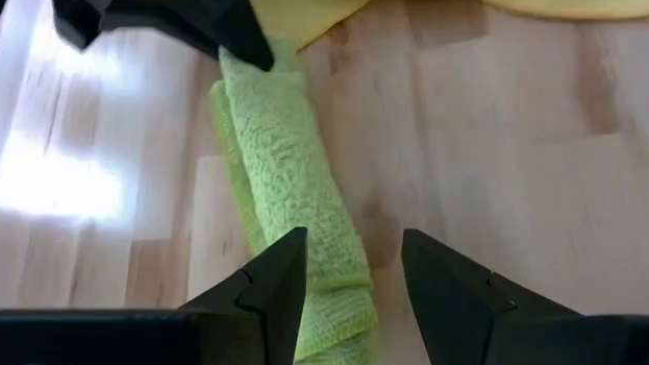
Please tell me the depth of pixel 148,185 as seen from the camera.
0.209 m
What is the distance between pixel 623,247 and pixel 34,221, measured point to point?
0.330 m
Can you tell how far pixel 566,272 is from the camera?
0.131 m
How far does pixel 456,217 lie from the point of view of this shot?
0.149 m
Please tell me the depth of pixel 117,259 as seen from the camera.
0.201 m
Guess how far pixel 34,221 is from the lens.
0.231 m
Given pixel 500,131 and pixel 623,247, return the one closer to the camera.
pixel 623,247
